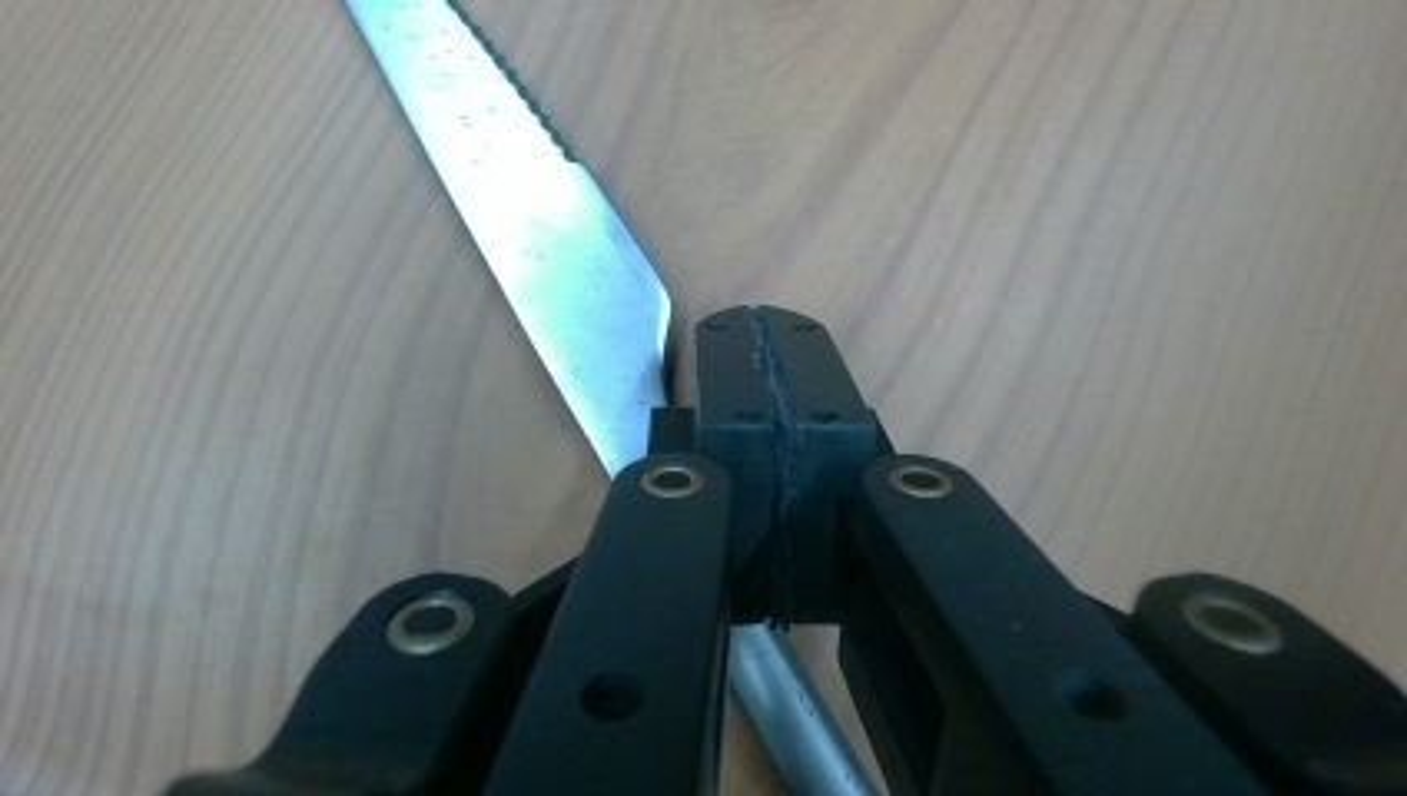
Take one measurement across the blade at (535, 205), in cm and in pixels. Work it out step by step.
Actual span ≈ 2.0 cm
Edges: (476, 240), (588, 175)
Span in the image = sqrt((588 - 476)^2 + (240 - 175)^2) = 129 px
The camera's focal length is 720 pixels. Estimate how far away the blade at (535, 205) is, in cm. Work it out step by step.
Depth = focal length * actual span / span in the image = 720 * 2.0 / 129 = 11.2 cm
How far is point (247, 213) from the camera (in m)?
0.113
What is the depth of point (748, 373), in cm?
8.9
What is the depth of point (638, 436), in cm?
10.3
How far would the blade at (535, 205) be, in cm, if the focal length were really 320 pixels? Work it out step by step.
Depth = focal length * actual span / span in the image = 320 * 2.0 / 129 = 5.0 cm
